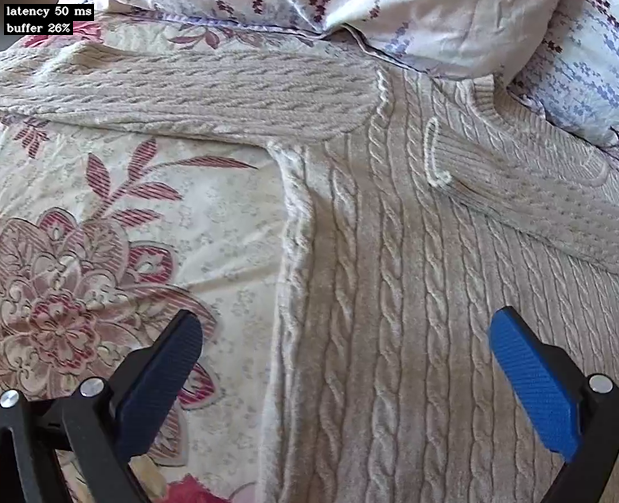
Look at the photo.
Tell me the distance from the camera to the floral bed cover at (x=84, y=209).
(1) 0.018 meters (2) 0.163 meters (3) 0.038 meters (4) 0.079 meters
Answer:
(2)
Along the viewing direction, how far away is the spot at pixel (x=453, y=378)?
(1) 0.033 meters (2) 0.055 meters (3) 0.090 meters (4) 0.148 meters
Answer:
(4)
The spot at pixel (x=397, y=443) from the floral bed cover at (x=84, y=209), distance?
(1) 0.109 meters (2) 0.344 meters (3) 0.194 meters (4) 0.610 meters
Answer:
(3)
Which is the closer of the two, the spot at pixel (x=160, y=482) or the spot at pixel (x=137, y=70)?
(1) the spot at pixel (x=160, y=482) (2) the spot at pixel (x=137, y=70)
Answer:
(1)
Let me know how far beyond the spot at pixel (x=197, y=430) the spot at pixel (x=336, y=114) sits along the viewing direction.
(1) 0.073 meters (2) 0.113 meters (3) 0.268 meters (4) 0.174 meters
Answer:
(2)
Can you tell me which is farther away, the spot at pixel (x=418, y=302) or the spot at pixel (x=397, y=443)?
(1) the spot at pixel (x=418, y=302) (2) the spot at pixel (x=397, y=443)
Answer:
(1)
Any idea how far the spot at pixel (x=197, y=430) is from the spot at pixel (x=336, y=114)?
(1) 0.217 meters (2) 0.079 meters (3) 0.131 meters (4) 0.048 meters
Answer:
(1)
